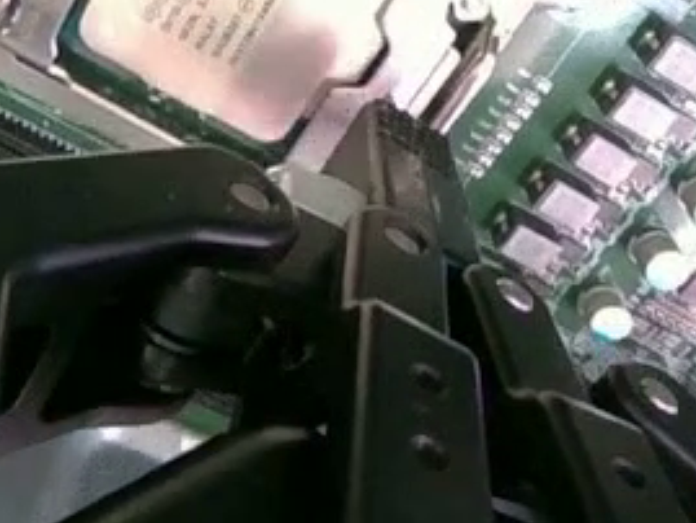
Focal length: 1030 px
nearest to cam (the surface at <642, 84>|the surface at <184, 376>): the surface at <184, 376>
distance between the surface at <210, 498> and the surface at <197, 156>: 4.8 centimeters
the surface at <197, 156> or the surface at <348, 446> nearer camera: the surface at <348, 446>
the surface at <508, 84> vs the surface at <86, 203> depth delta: 7.8 centimeters
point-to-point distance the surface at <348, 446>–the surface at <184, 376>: 3.4 centimeters
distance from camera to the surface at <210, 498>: 7.8 centimeters
